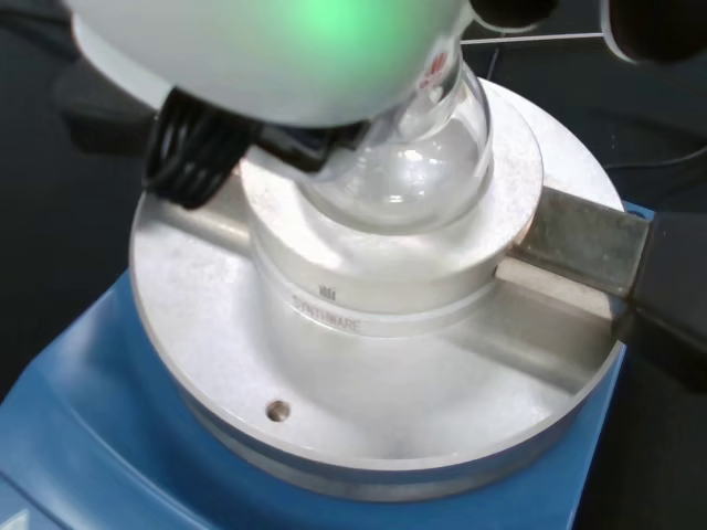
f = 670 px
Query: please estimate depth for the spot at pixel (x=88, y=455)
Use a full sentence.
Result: The spot at pixel (x=88, y=455) lies at roughly 18.6cm from the camera.
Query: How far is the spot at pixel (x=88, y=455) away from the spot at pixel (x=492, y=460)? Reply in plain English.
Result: Straight-line distance, the spot at pixel (x=88, y=455) to the spot at pixel (x=492, y=460): 10.8cm.
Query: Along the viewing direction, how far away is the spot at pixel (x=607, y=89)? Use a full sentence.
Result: From where the picture was taken, the spot at pixel (x=607, y=89) is about 36.9cm away.
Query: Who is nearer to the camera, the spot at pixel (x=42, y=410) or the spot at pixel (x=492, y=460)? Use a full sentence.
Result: Between the spot at pixel (x=492, y=460) and the spot at pixel (x=42, y=410), the nearer to the camera turns out to be the spot at pixel (x=492, y=460).
